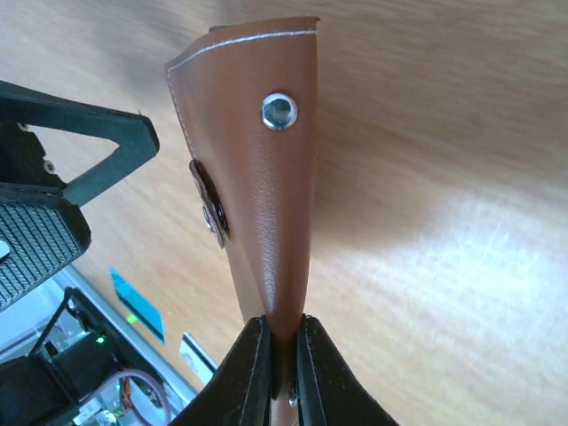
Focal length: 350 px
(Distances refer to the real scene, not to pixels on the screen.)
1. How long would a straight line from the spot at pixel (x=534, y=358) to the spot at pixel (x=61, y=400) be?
About 44.9 centimeters apart.
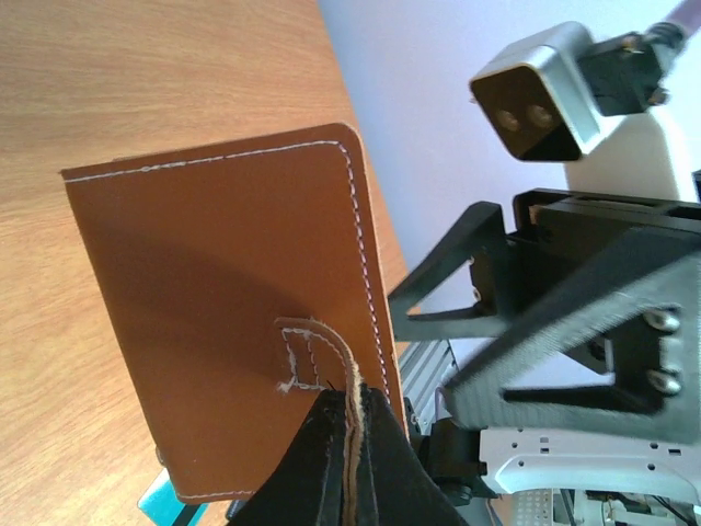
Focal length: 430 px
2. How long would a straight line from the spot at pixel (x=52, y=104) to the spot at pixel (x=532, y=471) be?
About 52.2 centimeters apart.
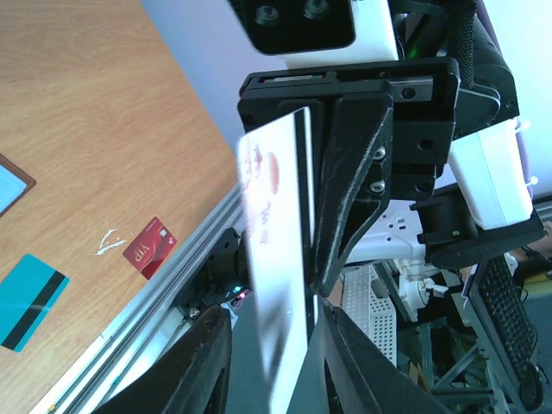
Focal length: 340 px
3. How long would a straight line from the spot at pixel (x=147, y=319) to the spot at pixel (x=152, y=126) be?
About 31.3 centimeters apart.
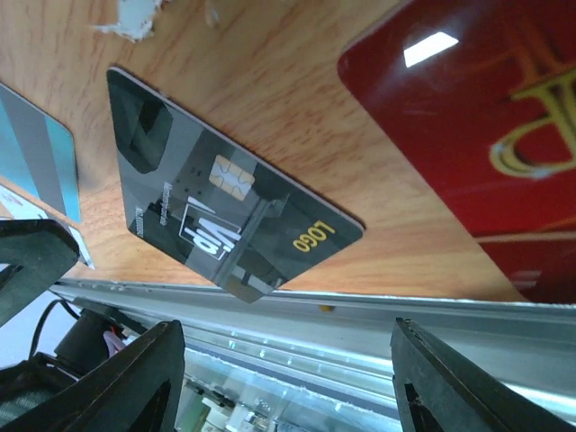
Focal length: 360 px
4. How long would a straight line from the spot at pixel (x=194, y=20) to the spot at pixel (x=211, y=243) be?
About 6.9 centimeters apart.
